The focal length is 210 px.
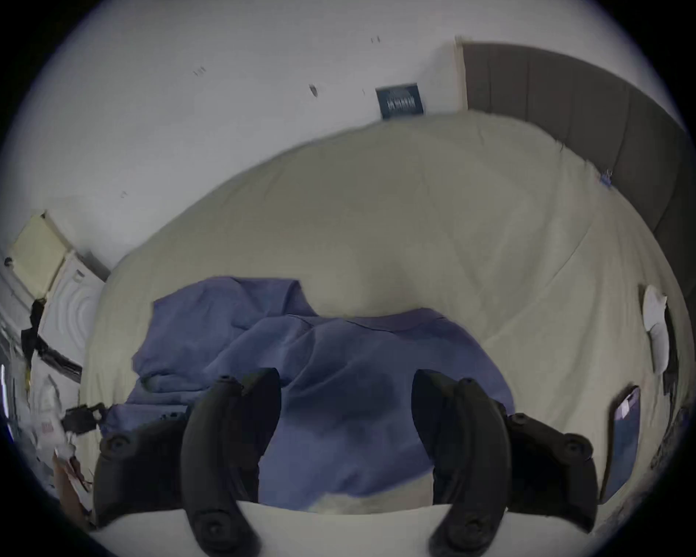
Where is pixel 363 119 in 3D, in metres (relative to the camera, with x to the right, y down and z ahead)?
(0.061, -0.616, 0.655)

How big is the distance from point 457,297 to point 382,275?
0.271 ft

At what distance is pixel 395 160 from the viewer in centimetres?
37.7

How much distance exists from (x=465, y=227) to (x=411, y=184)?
4.99 inches

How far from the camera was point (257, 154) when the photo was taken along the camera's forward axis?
26.29 inches

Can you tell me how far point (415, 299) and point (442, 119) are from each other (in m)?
0.643

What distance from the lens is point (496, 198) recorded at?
0.245m

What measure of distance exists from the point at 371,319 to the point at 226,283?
207 mm

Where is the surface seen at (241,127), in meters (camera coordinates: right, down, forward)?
(-0.391, -0.556, 0.572)

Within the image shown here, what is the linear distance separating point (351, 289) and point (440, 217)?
0.154 metres

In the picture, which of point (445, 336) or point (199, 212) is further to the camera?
point (199, 212)

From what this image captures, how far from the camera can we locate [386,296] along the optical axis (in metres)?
0.212

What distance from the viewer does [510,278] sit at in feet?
0.591

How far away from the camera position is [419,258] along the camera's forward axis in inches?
8.91

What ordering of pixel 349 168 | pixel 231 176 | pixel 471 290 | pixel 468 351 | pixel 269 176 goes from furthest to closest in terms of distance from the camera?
pixel 231 176 → pixel 269 176 → pixel 349 168 → pixel 471 290 → pixel 468 351

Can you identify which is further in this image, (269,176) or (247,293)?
(269,176)

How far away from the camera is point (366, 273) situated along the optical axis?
0.234 meters

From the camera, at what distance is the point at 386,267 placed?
0.232 m

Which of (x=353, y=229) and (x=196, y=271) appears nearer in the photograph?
(x=353, y=229)

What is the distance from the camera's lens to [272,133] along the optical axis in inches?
24.64

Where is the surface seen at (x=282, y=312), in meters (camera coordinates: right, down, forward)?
(-0.072, 0.037, 0.221)

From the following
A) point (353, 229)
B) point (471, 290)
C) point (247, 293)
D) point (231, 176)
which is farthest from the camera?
point (231, 176)

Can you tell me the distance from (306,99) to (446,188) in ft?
2.121
